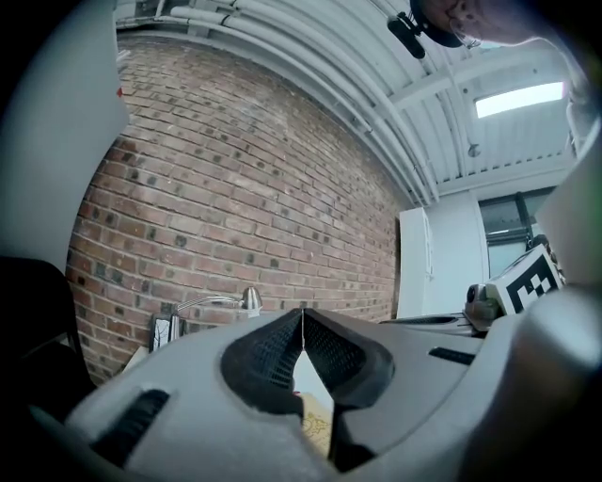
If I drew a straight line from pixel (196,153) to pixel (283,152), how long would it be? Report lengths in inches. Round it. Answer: 16 in
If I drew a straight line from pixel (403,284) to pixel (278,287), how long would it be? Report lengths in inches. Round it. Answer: 49 in
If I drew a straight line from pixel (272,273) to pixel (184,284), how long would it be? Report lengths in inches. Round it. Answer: 13 in
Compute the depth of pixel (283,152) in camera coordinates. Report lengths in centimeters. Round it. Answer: 66 cm
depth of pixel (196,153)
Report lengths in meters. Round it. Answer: 0.43 m
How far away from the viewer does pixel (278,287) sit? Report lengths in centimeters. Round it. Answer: 57 cm
